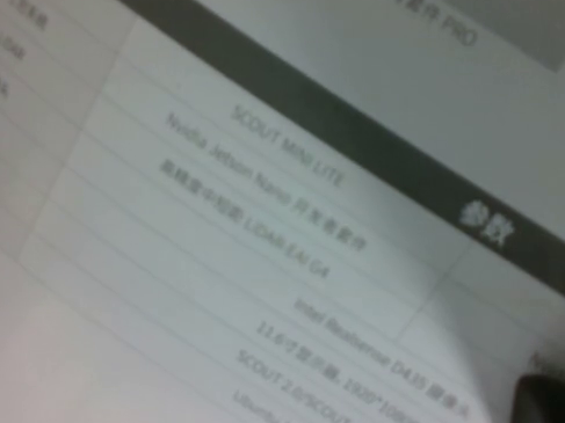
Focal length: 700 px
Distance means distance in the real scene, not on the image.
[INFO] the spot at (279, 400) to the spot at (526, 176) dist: 5.9 cm
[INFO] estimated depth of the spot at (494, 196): 11.6 cm
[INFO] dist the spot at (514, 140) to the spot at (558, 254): 2.0 cm
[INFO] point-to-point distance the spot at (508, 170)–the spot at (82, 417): 9.5 cm
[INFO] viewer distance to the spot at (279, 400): 13.0 cm
